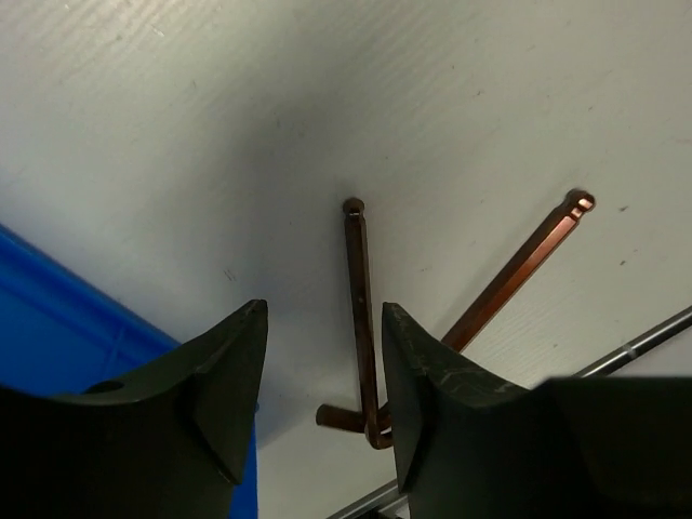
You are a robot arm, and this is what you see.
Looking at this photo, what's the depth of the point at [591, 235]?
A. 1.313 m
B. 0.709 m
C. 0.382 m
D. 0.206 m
D.
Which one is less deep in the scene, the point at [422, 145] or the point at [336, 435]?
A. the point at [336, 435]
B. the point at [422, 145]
B.
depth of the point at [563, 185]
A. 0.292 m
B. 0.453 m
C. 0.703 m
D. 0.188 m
D.
